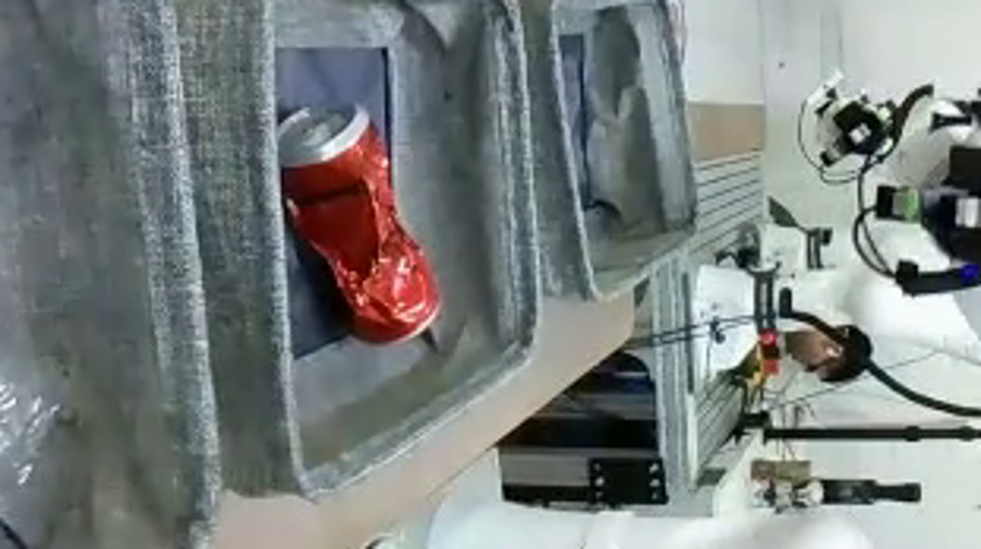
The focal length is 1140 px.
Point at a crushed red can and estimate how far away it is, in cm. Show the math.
Pixel: (342, 206)
Endpoints: (307, 107), (398, 339)
Apparent span = √((398 - 307)² + (339 - 107)²) = 249 px
Real span ≈ 12.9 cm
Depth = focal length · real span / apparent span = 1140 · 12.9 / 249 = 59.1 cm
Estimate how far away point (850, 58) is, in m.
3.593
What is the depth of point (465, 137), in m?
0.669
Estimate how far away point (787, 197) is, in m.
3.384
